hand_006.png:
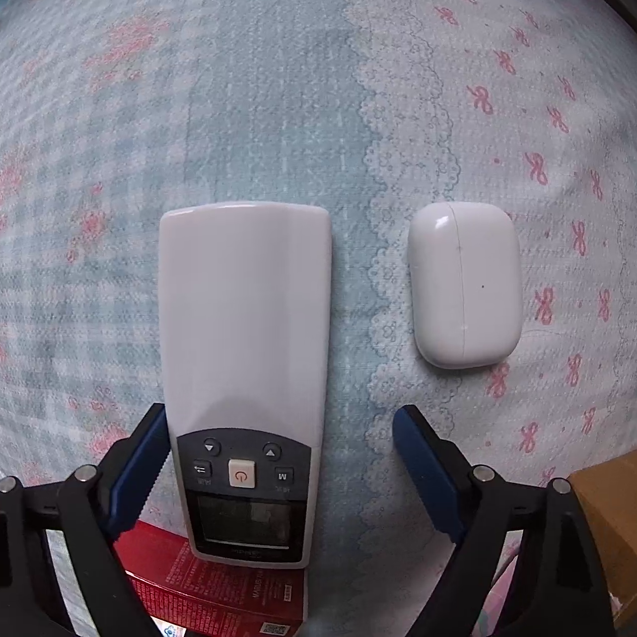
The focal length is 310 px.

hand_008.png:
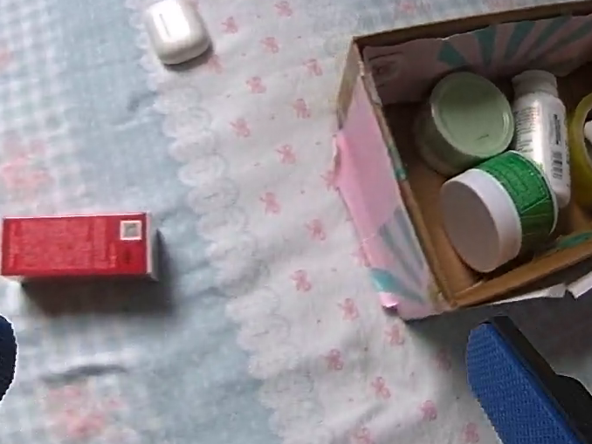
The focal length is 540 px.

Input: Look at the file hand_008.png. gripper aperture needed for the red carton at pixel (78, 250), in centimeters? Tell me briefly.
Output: Roughly 4 cm.
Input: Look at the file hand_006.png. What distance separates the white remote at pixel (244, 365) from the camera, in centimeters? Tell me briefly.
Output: 10 cm, roughly.
